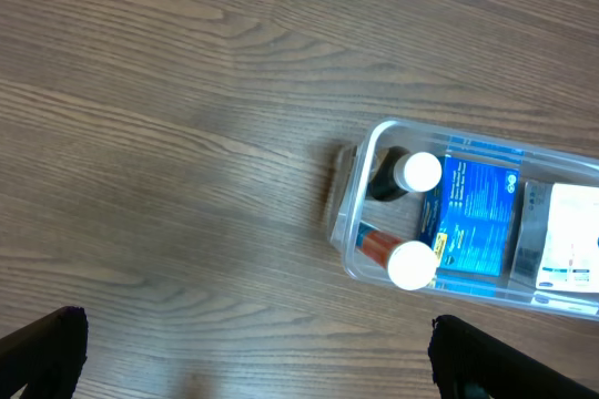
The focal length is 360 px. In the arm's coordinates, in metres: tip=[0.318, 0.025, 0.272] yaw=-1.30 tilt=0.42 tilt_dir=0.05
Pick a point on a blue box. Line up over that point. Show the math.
Blue box: pixel (467, 212)
Where the gripper would land: (231, 220)
Error right in the picture ≈ 0.231 m
Error up in the picture ≈ 0.012 m
Picture right, in the arm's axes = (cos(yaw), sin(yaw)) = (cos(-1.30), sin(-1.30)) = (0.267, -0.964)
Picture up, in the arm's axes = (-sin(yaw), cos(yaw)) = (0.964, 0.267)
Move = error right · picture right + error up · picture up = 0.231 · (0.267, -0.964) + 0.012 · (0.964, 0.267) = (0.073, -0.219) m
Target = tip + move = (0.318, 0.025) + (0.073, -0.219) = (0.391, -0.194) m
Length of the move = √(0.073² + (-0.219)²) = 0.231 m
Already lined up (within 0.02 m)? 0.231 ≥ 0.02, so no
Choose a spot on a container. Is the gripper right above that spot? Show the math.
Container: pixel (546, 165)
Where the gripper would land: (231, 220)
Error right in the picture ≈ 0.282 m
Error up in the picture ≈ 0.057 m
Picture right, in the arm's axes = (cos(yaw), sin(yaw)) = (cos(-1.30), sin(-1.30)) = (0.267, -0.964)
Picture up, in the arm's axes = (-sin(yaw), cos(yaw)) = (0.964, 0.267)
Move = error right · picture right + error up · picture up = 0.282 · (0.267, -0.964) + 0.057 · (0.964, 0.267) = (0.130, -0.257) m
Target = tip + move = (0.318, 0.025) + (0.130, -0.257) = (0.448, -0.232) m
Length of the move = √(0.130² + (-0.257)²) = 0.288 m
Lined up (within 0.02 m)? 0.288 ≥ 0.02, so no
